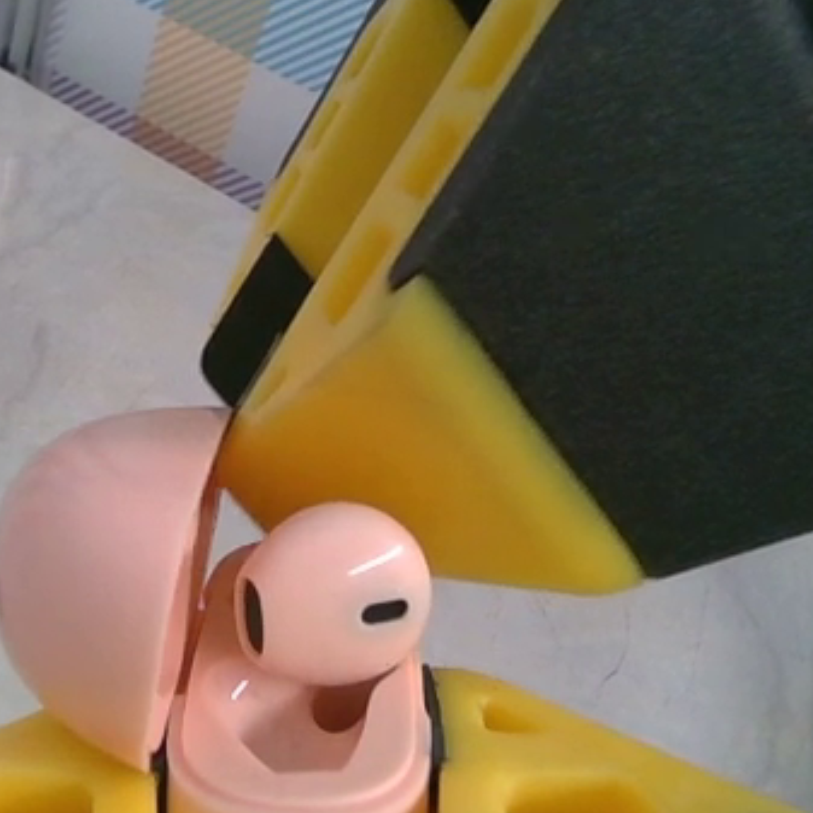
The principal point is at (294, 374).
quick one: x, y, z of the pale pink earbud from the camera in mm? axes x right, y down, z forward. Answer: (3, 16, 70)
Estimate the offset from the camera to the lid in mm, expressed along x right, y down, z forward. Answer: (-14, 11, 71)
